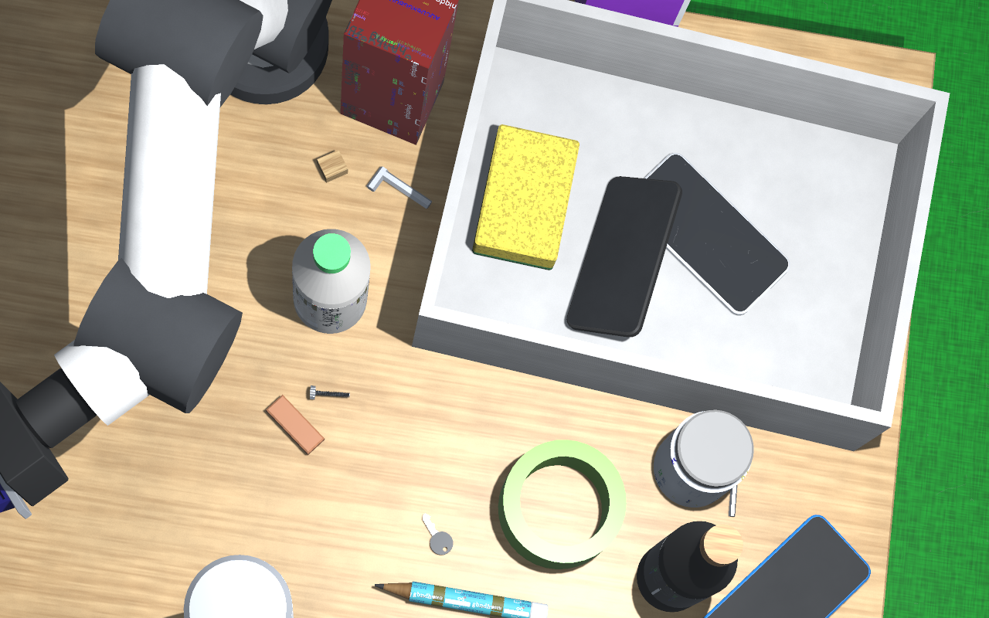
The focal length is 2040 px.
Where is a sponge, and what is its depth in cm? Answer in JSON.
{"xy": [525, 197], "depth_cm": 178.7}
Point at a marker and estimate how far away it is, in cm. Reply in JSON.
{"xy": [467, 600], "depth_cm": 172.1}
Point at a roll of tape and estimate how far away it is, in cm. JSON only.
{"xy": [582, 463], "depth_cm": 173.9}
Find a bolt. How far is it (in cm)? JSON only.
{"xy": [326, 393], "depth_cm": 176.2}
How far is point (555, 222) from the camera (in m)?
1.785
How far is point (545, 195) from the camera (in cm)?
179.0
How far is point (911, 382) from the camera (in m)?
2.617
